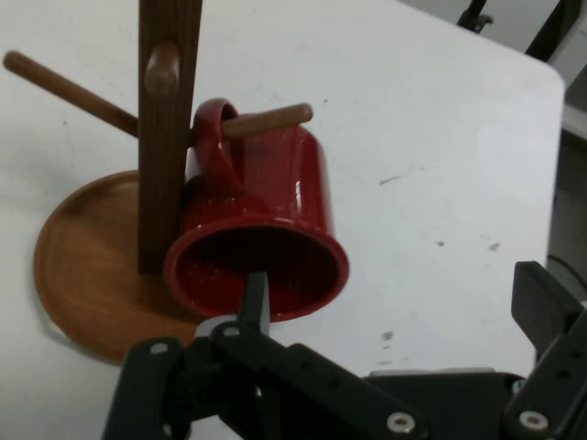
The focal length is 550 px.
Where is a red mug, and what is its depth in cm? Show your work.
Location: (258, 214)
Edge pixels: (186, 202), (331, 231)
Apparent span = sqrt((331 - 186)**2 + (231 - 202)**2) = 148 px
Actual span ~ 7.8 cm
Depth = focal length * actual span / apparent span = 550 * 7.8 / 148 = 29.0 cm
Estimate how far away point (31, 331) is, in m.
0.34
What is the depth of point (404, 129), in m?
0.51
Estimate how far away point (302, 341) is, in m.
0.37
